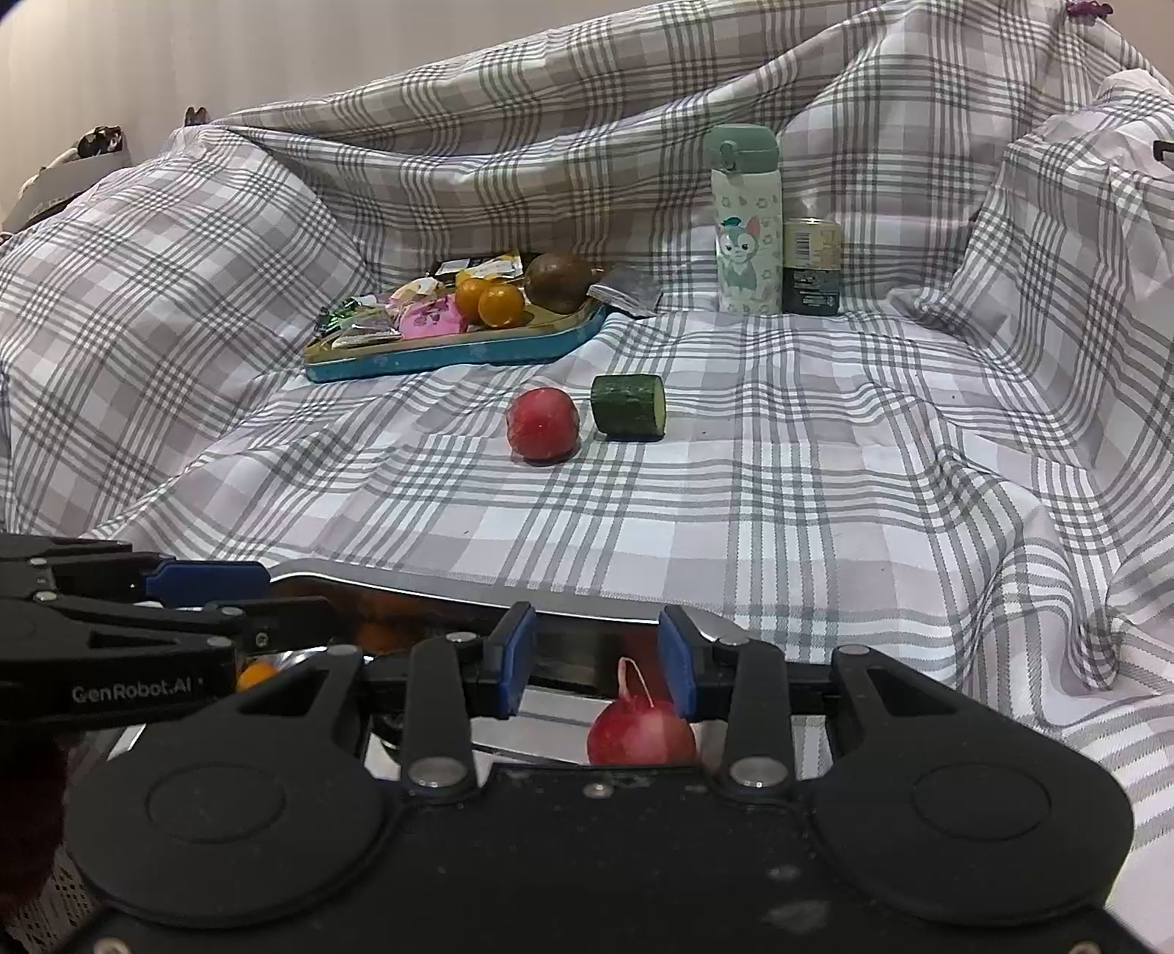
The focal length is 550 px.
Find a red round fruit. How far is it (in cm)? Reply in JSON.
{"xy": [544, 424], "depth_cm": 29.4}
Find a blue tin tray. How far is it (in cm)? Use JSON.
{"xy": [456, 351], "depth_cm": 43.8}
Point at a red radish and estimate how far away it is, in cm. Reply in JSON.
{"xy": [640, 734], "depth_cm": 15.9}
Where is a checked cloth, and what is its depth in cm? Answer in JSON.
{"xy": [808, 514], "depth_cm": 24.6}
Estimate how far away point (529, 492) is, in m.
0.290
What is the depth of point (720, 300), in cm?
50.5
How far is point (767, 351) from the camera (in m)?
0.397
